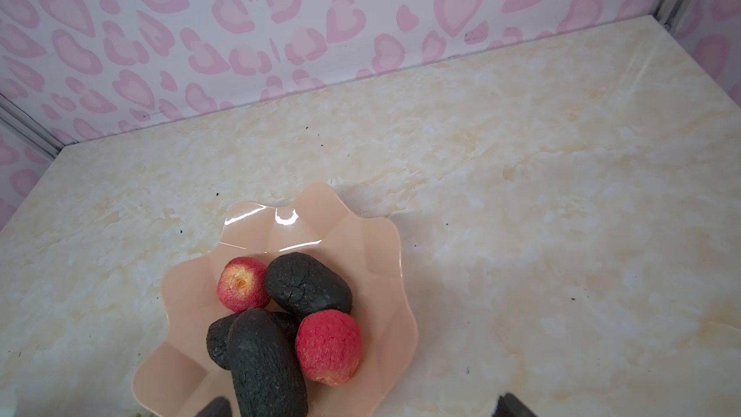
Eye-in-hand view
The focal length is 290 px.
Where the red fruit at (330,344) currently is, that's where the avocado at (306,288) should go; what's the move in the camera's left/right, up/down and forward/back directions?
A: left 1.0 inches, up 1.3 inches, back 1.8 inches
B: right 1.0 inches, up 1.3 inches, back 1.8 inches
C: right 1.0 inches, down 1.3 inches, back 1.8 inches
D: left 1.0 inches, down 1.3 inches, back 1.8 inches
Answer: C
In the picture, would the fruit bowl at (176,382) be moved right or left to get to the red fruit at (330,344)?
A: right
B: left
Answer: A
If the robot picked up the avocado at (306,288) and carried it over to the fruit bowl at (176,382), would it move up or down in the image?
A: up
B: down
Answer: B
With the gripper camera view in mind, would the red fruit at (330,344) be narrower than 4.4 inches?
A: Yes
B: No
Answer: A
